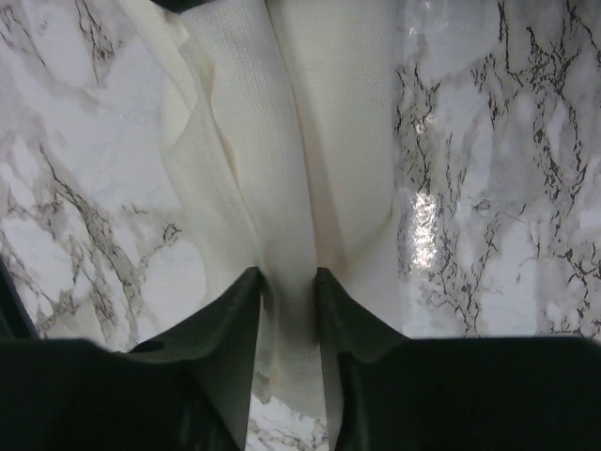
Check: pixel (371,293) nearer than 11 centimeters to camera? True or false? false
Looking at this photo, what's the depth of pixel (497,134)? 14.3 centimeters
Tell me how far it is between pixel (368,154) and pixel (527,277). 9.2 centimeters
